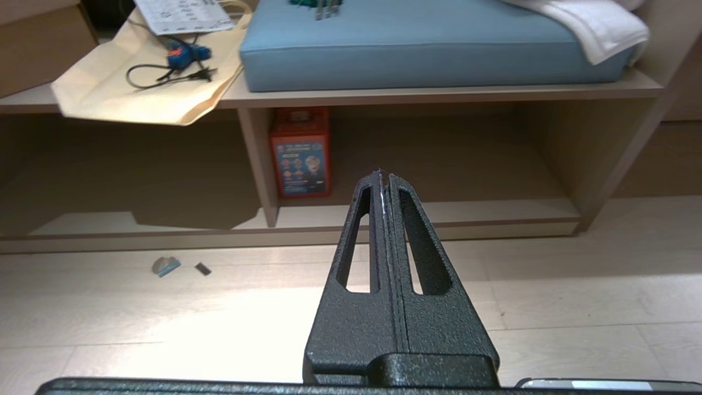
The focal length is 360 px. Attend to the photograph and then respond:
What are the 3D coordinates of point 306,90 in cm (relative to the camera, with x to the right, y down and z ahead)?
(-8.6, -20.2, 66.4)

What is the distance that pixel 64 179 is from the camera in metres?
1.021

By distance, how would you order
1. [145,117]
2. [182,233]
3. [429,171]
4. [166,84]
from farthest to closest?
[429,171], [182,233], [166,84], [145,117]

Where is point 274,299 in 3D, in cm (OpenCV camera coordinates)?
(-18.3, 23.3, 83.0)

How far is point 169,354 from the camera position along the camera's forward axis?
0.739 meters

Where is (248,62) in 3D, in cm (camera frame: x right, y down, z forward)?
(-18.5, -24.1, 62.7)

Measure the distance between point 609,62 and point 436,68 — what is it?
12.51 inches

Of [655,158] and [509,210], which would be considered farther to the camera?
[655,158]

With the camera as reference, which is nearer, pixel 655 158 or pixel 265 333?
pixel 265 333

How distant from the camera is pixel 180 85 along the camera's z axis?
0.676 metres

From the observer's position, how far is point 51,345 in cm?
75.3

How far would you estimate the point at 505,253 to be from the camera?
917 millimetres

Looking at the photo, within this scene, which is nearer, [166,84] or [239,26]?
[166,84]

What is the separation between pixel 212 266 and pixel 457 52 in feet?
2.419

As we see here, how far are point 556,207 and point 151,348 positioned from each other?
40.14 inches

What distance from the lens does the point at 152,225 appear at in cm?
89.7

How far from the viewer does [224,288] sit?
85.1 cm

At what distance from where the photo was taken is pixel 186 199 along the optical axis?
3.139ft

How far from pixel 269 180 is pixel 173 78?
288mm

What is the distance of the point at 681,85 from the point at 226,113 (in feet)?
3.826

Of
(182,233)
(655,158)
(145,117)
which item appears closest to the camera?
(145,117)

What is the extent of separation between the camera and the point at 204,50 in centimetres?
76.7

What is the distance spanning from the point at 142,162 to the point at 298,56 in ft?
2.351
